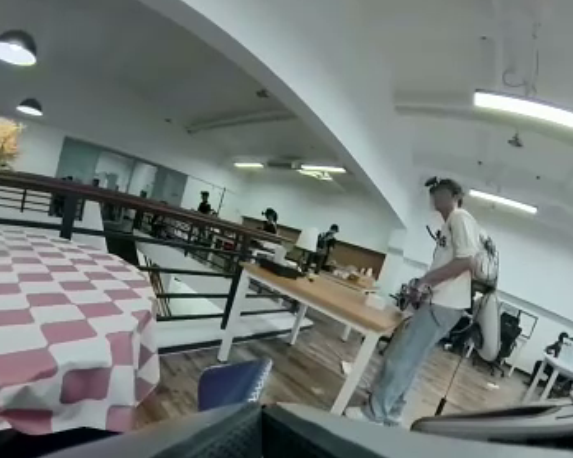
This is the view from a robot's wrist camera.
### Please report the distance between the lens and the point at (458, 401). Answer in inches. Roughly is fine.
Approximately 78 in.

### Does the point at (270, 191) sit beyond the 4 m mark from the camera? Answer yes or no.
Yes.

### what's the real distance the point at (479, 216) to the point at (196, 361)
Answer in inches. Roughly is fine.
Approximately 219 in.

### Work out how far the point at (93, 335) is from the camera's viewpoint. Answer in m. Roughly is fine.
Roughly 0.31 m from the viewpoint.

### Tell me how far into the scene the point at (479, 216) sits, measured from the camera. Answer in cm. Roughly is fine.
I'd estimate 448 cm.

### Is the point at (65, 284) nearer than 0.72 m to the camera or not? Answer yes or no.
Yes.

